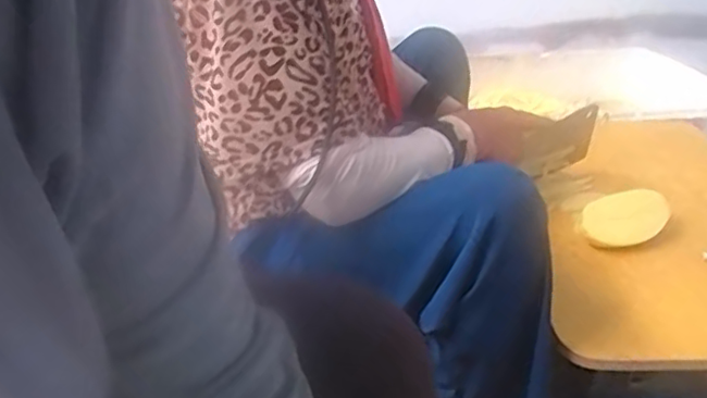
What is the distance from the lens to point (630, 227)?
0.782 m

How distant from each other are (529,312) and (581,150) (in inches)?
15.96

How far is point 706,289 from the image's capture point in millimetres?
707

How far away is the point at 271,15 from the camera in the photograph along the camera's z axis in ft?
1.801

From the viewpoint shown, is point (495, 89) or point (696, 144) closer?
point (696, 144)

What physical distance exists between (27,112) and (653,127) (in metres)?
1.052

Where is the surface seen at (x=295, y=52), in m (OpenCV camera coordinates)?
(-0.050, -0.126, 0.563)

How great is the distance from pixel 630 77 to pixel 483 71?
0.324m

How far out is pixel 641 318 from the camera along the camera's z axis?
665 mm

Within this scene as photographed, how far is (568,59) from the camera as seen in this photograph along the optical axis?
1.527m

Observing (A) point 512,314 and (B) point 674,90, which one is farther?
(B) point 674,90

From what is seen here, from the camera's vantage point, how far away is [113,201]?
0.209 meters

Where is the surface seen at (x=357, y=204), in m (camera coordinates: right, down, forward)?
(0.003, 0.005, 0.598)

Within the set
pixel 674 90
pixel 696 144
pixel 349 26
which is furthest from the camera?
pixel 674 90

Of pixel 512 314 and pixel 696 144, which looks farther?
pixel 696 144

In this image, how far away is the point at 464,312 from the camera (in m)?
0.596

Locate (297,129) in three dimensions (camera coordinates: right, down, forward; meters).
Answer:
(-0.048, -0.059, 0.563)

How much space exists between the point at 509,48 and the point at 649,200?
0.815 metres

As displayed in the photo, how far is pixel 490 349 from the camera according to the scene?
609 millimetres

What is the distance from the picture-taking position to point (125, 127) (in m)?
0.205

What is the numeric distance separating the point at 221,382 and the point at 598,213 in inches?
24.76

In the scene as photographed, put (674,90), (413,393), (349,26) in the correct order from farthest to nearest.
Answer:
(674,90), (349,26), (413,393)

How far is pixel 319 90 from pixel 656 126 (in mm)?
717
